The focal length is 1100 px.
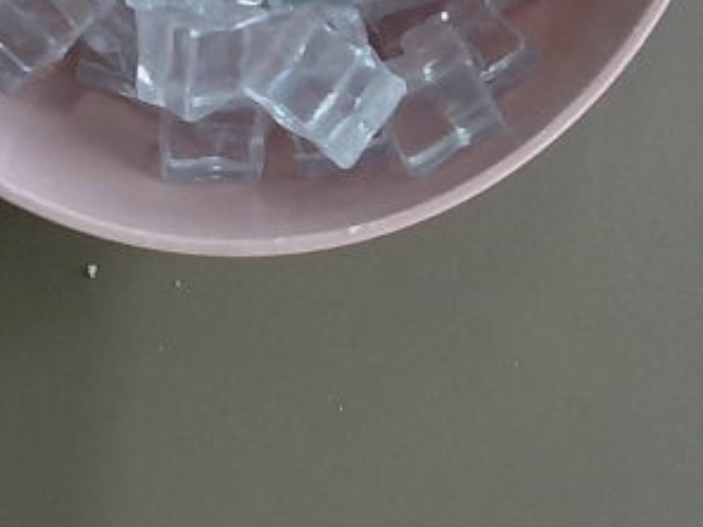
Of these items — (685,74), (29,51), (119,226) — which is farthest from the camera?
(685,74)

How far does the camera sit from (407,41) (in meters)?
0.258

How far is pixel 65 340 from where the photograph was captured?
1.052 ft

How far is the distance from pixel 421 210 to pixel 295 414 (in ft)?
0.399

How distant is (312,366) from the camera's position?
32.4 cm

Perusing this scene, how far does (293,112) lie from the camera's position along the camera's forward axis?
0.737 feet

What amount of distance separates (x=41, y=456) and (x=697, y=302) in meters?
0.199

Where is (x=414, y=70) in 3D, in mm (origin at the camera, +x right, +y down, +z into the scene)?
(14, -42, 239)

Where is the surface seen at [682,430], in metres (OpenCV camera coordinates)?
(0.099, 0.050, 0.330)

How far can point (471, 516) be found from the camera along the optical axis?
33.3 centimetres

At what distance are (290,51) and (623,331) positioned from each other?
0.148 meters

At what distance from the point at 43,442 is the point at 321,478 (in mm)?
83

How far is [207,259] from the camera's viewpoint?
318 mm

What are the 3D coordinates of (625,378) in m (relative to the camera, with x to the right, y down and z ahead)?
(0.082, 0.034, 0.327)

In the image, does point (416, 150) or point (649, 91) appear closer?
point (416, 150)

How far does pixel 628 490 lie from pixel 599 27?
157 millimetres

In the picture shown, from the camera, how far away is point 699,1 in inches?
12.22

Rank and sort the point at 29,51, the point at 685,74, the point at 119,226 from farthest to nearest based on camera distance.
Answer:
the point at 685,74
the point at 29,51
the point at 119,226

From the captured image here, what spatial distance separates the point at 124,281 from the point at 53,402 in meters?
0.042

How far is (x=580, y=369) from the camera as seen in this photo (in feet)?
1.071

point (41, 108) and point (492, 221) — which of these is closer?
point (41, 108)

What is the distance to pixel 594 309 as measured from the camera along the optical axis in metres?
0.324

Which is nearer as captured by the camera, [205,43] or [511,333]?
[205,43]
